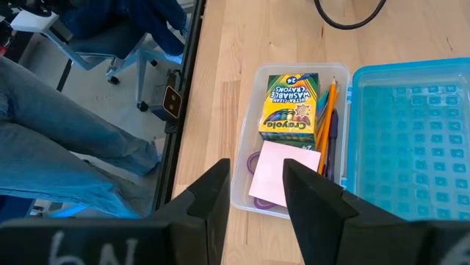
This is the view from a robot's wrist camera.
How far do the fingertips need to slide left or right to match up with the yellow-green crayon box located at x=289, y=107 in m?
=> Right: 0.065 meters
please estimate depth for the orange pencil located at x=329, y=110
Report lengths in m.
=> 0.322 meters
Would a move to the left bring the gripper in line with the pink notepad located at x=269, y=171? Answer yes or no.
=> No
